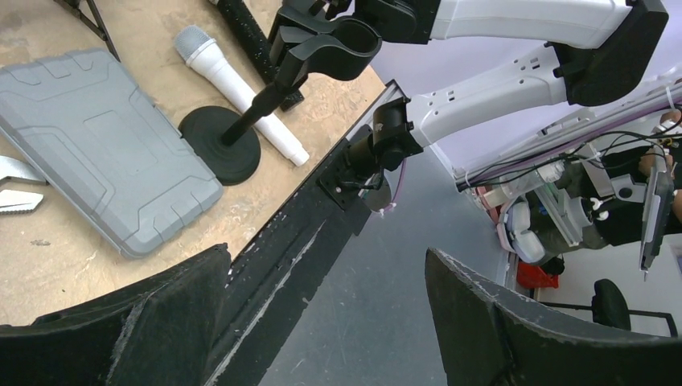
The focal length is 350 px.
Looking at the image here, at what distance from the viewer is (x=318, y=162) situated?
572 millimetres

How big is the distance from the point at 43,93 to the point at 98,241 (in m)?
0.140

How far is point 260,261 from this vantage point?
1.432 ft

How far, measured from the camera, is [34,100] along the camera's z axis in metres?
0.292

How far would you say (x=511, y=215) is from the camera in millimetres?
895

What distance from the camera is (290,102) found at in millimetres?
534

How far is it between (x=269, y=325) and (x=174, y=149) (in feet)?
0.748

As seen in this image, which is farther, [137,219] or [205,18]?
[205,18]

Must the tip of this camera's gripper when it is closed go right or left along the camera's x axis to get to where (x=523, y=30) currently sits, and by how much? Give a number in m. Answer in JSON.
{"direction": "right", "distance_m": 0.190}

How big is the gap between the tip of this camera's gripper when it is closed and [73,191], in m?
0.275

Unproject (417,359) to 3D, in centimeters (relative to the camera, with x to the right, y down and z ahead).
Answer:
(11.5, 26.5, 55.9)

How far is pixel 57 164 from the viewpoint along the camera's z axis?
292 millimetres

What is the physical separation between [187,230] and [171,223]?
0.057 meters

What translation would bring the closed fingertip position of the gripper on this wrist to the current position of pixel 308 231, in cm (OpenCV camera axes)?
(-4.7, 2.7, 35.2)

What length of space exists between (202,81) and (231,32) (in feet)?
0.384

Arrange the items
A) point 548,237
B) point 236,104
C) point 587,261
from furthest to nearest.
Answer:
point 587,261 → point 548,237 → point 236,104

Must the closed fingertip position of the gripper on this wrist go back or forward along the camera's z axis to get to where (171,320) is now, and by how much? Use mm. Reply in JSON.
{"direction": "back", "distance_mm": 53}

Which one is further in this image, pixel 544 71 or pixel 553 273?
pixel 553 273

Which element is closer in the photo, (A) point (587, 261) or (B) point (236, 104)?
(B) point (236, 104)

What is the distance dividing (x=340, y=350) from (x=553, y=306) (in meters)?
2.530

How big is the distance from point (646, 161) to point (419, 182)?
0.465 m

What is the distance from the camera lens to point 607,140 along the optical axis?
0.702 m

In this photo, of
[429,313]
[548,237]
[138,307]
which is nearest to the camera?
[138,307]

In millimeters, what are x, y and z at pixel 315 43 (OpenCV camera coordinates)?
(-25, -124, 279)

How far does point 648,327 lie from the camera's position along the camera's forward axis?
198.0 centimetres

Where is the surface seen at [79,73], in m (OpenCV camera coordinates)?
(-0.253, -0.116, 0.323)

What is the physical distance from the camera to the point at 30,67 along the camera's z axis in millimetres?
300
